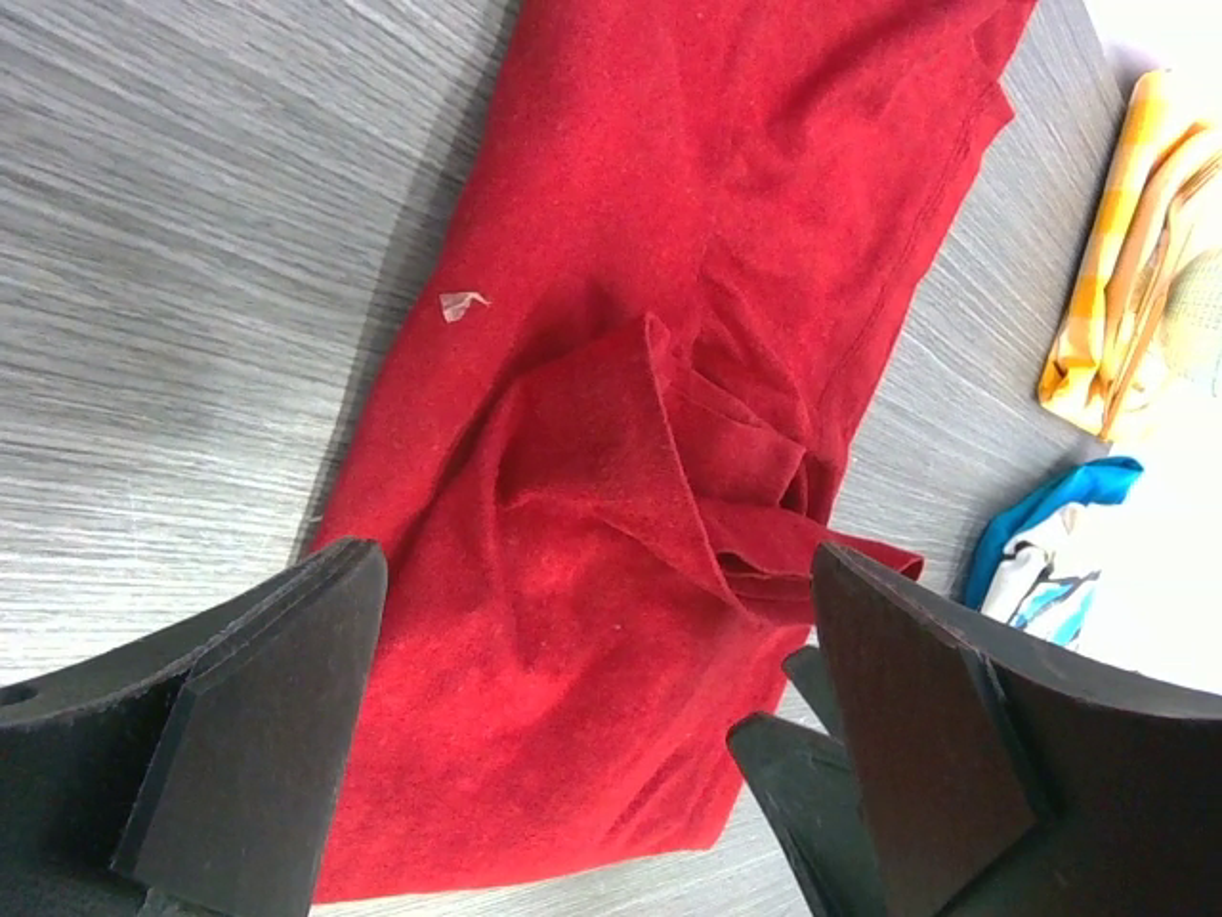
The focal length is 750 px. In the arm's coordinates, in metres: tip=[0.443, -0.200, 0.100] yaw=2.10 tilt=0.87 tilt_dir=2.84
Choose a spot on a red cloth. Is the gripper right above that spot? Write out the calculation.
Red cloth: pixel (596, 467)
Where the gripper would land: (424, 465)
Gap right in the picture: about 0.033 m
Gap up in the picture: about 0.001 m
Picture right, in the arm's axes = (cos(yaw), sin(yaw)) = (cos(2.10), sin(2.10)) = (-0.505, 0.863)
Picture up, in the arm's axes = (-sin(yaw), cos(yaw)) = (-0.863, -0.505)
Move = gap right * picture right + gap up * picture up = 0.033 * (-0.505, 0.863) + 0.001 * (-0.863, -0.505) = (-0.018, 0.028) m
Goal = tip + move = (0.443, -0.200) + (-0.018, 0.028) = (0.425, -0.172) m
Length of the move = sqrt((-0.018)^2 + 0.028^2) = 0.033 m
Lined up (within 0.02 m)? 0.033 >= 0.02, so no
